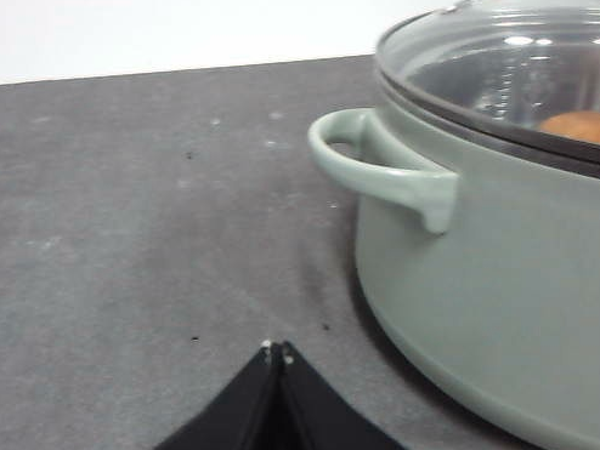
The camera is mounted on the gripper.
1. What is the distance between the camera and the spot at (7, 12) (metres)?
0.696
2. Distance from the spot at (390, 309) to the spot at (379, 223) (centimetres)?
4.1
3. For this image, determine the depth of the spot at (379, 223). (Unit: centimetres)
24.9
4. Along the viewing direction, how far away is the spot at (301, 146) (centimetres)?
51.7
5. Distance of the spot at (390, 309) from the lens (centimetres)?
25.5
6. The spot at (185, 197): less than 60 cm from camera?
yep
